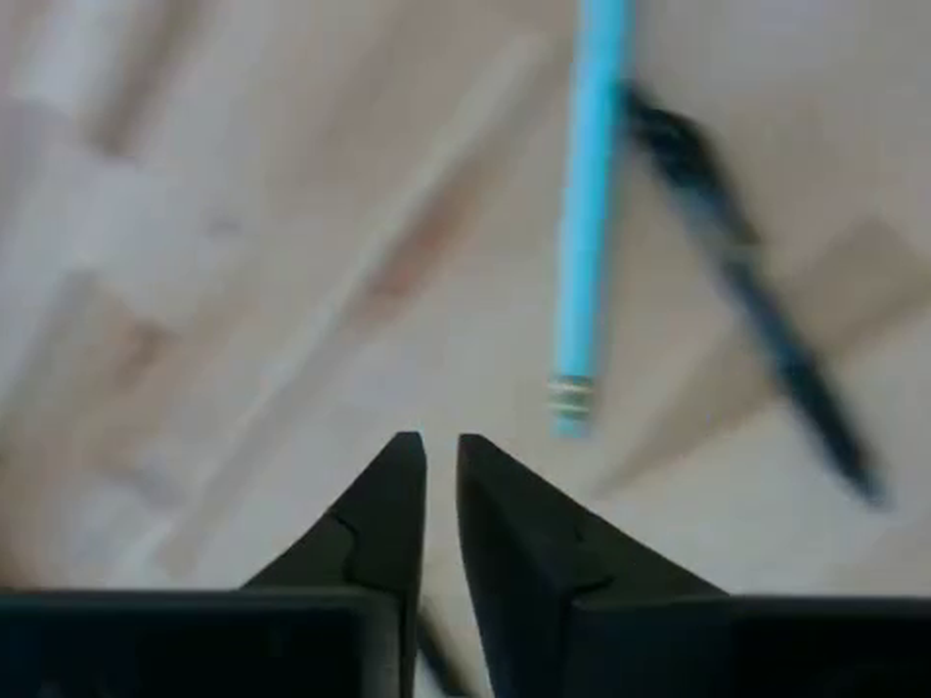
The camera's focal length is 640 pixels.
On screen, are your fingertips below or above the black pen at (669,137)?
In the picture, the fingertips are below the black pen at (669,137).
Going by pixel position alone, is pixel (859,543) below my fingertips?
Yes.
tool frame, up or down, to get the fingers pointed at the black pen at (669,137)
In the gripper's frame, pointing straight at the black pen at (669,137) requires the gripper to move up.
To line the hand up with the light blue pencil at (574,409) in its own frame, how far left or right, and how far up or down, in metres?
It's 0.05 metres to the right and 0.03 metres down.
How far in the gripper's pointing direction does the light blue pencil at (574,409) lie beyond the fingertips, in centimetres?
9 centimetres more.
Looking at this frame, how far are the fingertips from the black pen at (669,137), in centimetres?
Approximately 12 centimetres.
